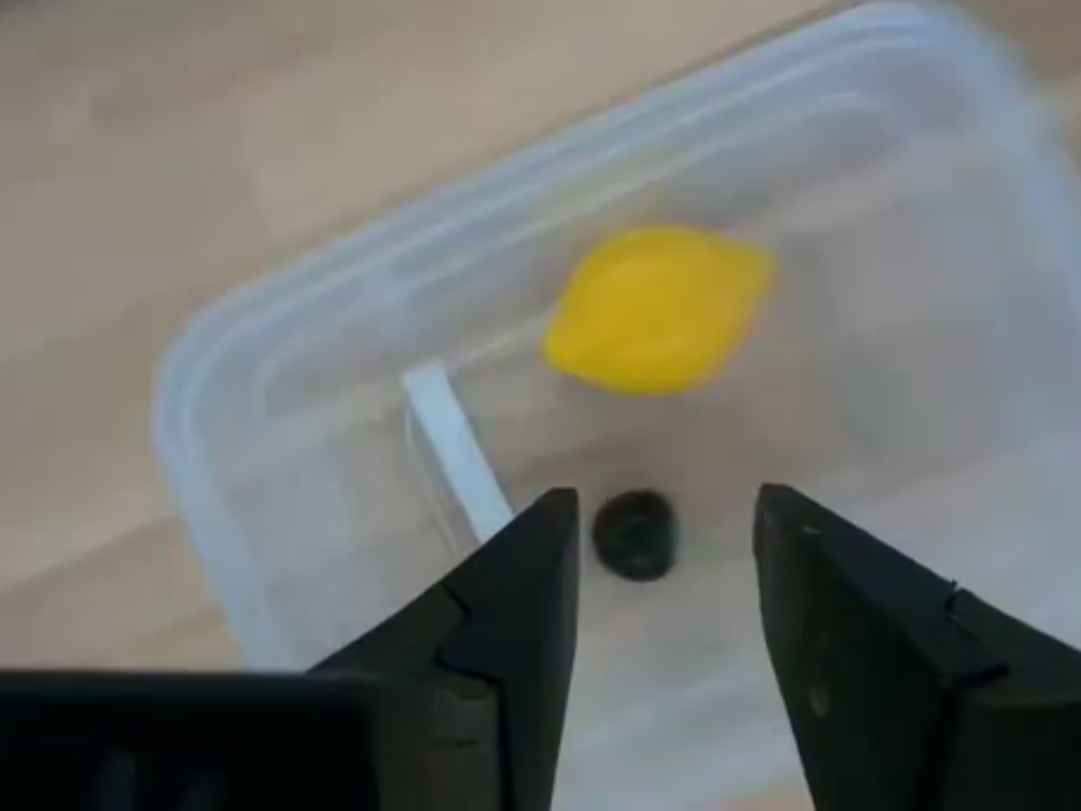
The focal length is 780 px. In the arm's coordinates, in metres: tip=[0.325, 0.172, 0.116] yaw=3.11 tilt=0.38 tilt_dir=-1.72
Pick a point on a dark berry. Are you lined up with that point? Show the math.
Dark berry: at (635, 535)
Where the gripper would land: (595, 464)
Error right in the image ≈ 0.011 m
Error up in the image ≈ -0.020 m
Image right, in the arm's axes = (cos(yaw), sin(yaw)) = (cos(3.11), sin(3.11)) = (-1.000, 0.032)
Image up, in the arm's axes = (-sin(yaw), cos(yaw)) = (-0.032, -1.000)
Move = error right · image right + error up · image up = 0.011 · (-1.000, 0.032) + (-0.020) · (-0.032, -1.000) = (-0.010, 0.020) m
Goal = tip + move = (0.325, 0.172) + (-0.010, 0.020) = (0.315, 0.192) m
Length of the move = √((-0.010)² + 0.020²) = 0.022 m
Lined up (within 0.02 m)? 0.022 ≥ 0.02, so no
